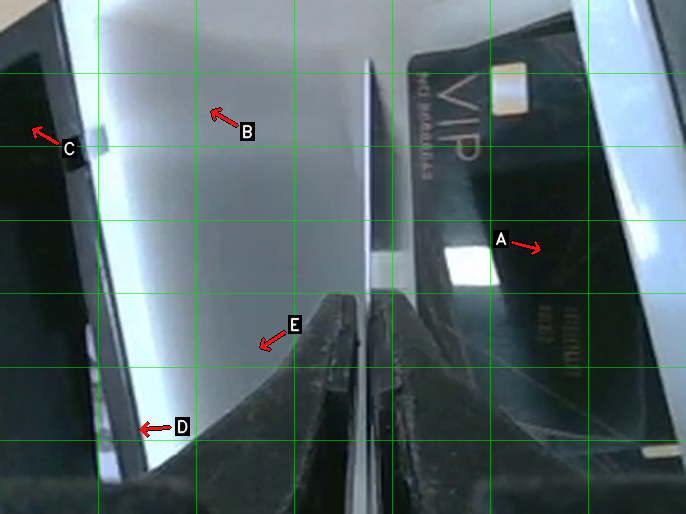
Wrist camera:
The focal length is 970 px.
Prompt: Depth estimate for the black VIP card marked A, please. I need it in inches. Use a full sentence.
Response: The photo places the black VIP card marked A at a depth of 8.2 inches.

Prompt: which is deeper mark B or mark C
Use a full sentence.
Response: Of mark B and mark C, the more distant from the viewpoint is mark C.

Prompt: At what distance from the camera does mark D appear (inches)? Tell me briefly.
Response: The camera is separated from mark D by 7.8 inches.

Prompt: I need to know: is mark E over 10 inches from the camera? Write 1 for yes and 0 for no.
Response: 0

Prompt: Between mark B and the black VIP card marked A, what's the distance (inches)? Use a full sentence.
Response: The actual distance between mark B and the black VIP card marked A is close to 3.0 inches.

